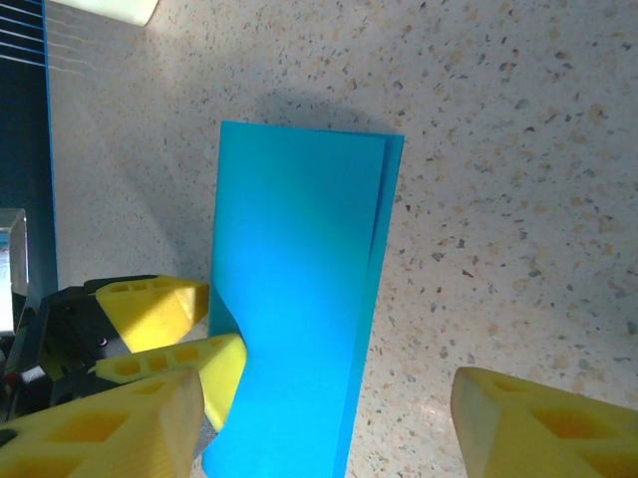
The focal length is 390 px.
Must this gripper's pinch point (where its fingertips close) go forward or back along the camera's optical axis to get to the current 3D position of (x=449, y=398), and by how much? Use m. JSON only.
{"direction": "forward", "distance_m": 0.045}

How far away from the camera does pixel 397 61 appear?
0.146 metres

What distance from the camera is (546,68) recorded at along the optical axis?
11.1cm

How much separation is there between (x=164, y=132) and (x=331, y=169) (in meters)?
0.193

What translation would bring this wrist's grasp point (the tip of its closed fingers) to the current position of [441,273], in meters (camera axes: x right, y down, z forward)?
(0.041, -0.024, 0.044)

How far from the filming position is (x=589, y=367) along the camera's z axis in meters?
0.107

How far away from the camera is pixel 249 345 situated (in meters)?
0.186

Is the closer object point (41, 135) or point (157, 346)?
point (157, 346)

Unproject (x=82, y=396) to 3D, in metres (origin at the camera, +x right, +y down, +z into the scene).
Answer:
(-0.087, 0.056, 0.141)

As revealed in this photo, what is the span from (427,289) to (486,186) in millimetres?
42

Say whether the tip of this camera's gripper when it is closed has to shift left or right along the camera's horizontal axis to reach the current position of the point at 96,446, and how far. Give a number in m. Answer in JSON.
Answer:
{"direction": "left", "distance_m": 0.037}

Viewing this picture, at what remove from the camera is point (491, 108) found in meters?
0.122

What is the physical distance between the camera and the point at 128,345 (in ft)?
0.730

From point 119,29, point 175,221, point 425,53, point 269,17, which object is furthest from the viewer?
point 119,29

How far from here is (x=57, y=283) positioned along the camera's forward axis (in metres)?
0.617

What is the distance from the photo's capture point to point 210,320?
0.203 m

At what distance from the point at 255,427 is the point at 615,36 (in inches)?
7.81

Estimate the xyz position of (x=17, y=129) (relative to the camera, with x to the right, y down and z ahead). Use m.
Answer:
(-0.466, -0.174, 0.594)

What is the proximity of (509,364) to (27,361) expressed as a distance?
185 mm

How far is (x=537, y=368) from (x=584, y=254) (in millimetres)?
37

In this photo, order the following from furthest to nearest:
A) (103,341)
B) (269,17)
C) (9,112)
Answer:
1. (9,112)
2. (103,341)
3. (269,17)

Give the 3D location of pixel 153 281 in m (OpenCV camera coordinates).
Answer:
(-0.101, 0.023, 0.235)

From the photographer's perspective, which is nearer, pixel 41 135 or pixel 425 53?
pixel 425 53

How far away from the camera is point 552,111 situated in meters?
0.110

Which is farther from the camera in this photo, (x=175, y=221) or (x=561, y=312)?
(x=175, y=221)

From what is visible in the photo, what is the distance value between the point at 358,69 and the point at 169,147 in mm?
180

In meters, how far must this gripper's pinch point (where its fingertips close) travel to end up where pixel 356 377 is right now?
0.076
